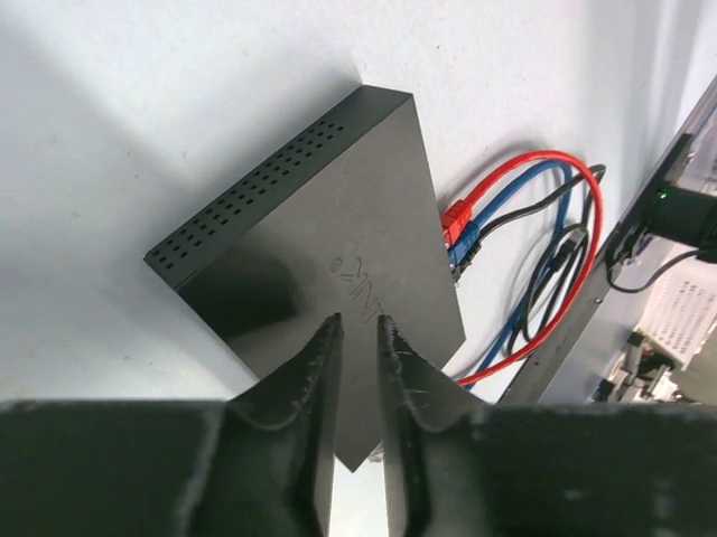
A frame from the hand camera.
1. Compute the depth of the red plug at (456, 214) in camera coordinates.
214 millimeters.
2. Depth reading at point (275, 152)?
142 millimeters.
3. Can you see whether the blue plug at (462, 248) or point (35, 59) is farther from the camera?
The blue plug at (462, 248).
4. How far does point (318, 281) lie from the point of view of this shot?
145 millimeters.
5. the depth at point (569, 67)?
263 millimeters.
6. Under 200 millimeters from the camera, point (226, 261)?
Yes.
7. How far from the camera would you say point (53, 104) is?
98 millimeters.
